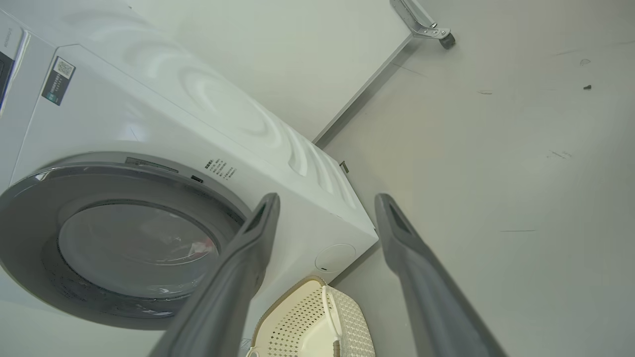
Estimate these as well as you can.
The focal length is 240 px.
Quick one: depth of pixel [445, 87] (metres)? 0.748 m
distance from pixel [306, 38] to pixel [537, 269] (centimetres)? 88.7 cm
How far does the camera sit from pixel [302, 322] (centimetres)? 65.3 cm
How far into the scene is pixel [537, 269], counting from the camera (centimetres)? 37.3 cm
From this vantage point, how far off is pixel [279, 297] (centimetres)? 60.8 cm
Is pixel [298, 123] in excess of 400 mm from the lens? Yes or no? yes
